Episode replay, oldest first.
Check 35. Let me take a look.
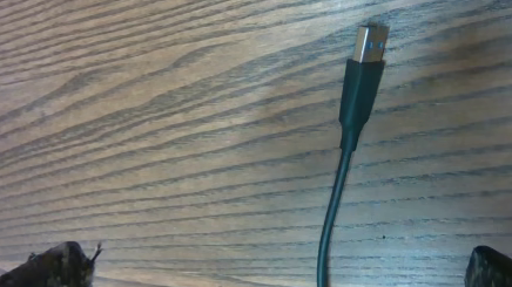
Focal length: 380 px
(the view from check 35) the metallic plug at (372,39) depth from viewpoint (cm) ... 13.1
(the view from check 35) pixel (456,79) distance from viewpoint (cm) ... 13.3
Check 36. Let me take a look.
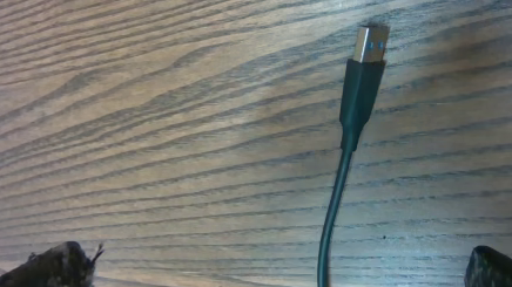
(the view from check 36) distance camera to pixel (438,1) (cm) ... 12.8
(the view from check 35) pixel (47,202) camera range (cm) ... 25.1
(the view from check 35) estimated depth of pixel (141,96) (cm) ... 19.5
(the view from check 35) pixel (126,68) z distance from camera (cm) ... 19.4
